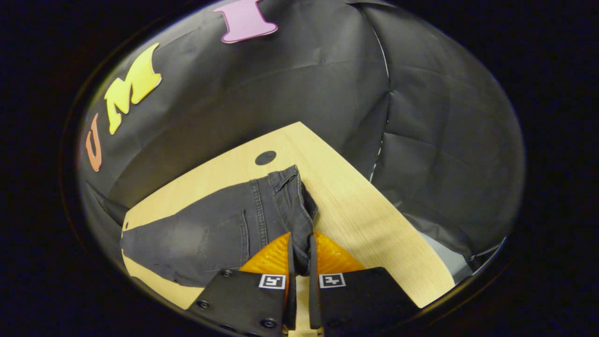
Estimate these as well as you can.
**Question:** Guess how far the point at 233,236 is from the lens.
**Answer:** approx. 6.7 in

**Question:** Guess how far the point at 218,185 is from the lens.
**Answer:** approx. 12.0 in

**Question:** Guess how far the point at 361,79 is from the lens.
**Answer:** approx. 15.3 in

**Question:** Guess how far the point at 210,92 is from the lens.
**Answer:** approx. 12.0 in

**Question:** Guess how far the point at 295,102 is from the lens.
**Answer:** approx. 16.7 in

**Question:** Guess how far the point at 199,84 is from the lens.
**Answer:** approx. 10.7 in

